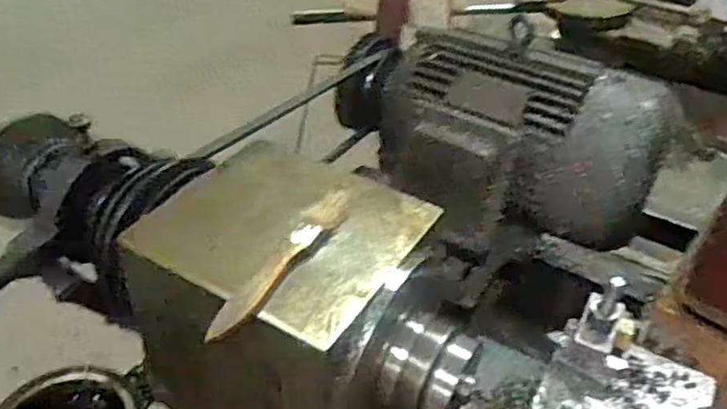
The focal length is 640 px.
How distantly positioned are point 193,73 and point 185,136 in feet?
0.369

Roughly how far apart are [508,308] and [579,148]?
0.469 m

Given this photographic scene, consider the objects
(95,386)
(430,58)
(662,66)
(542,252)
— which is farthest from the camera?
(662,66)

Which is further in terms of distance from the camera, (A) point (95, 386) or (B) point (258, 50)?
(B) point (258, 50)

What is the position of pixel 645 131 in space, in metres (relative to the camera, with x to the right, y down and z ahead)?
(0.273, -0.071, 0.617)

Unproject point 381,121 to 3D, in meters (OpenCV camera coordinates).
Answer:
(0.022, -0.104, 0.800)

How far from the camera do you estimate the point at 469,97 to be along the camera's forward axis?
67.7 cm

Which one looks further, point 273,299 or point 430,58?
point 430,58

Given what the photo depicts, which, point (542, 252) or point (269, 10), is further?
point (269, 10)

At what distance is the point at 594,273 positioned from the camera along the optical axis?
892mm

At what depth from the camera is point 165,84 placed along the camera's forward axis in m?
1.116

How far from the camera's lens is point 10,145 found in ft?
1.831

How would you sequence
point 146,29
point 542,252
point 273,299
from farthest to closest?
point 146,29, point 542,252, point 273,299

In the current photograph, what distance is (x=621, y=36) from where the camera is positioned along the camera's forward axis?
1.198 m

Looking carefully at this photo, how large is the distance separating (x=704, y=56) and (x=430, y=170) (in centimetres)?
68.9

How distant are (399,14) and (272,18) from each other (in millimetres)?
308

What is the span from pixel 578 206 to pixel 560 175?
42 mm

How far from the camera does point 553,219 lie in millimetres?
689

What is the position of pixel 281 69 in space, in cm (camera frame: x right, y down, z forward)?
(-15.5, -25.3, 119.8)

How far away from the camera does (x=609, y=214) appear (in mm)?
661

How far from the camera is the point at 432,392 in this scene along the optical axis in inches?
16.51

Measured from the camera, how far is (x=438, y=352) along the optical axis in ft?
1.407
